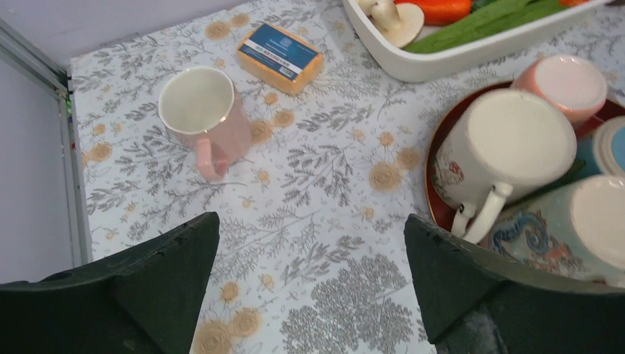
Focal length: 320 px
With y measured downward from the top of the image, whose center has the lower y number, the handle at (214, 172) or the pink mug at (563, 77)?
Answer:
The pink mug.
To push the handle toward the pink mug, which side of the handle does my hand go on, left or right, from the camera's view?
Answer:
Left.
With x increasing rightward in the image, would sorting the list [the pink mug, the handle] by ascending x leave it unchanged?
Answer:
No.
